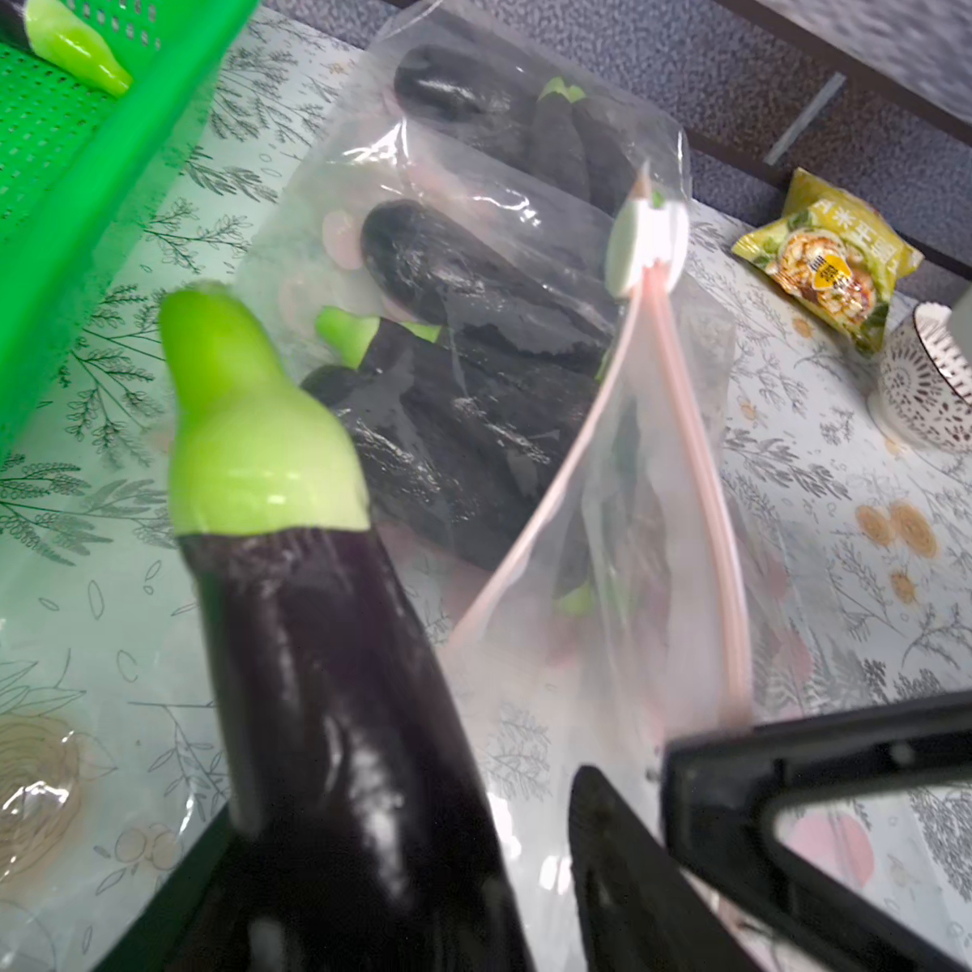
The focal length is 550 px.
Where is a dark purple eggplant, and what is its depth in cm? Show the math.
Location: (432, 265)
Edges: (458, 339), (501, 257)
Apparent span = √((501 - 458)² + (339 - 257)²) = 93 px
Physical span ≈ 4.6 cm
Depth = focal length · physical span / apparent span = 550 · 4.6 / 93 = 27.2 cm
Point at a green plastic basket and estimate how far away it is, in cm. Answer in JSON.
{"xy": [21, 173], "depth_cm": 24.7}
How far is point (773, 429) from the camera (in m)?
0.363
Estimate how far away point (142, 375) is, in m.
0.229
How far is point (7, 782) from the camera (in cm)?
16.0
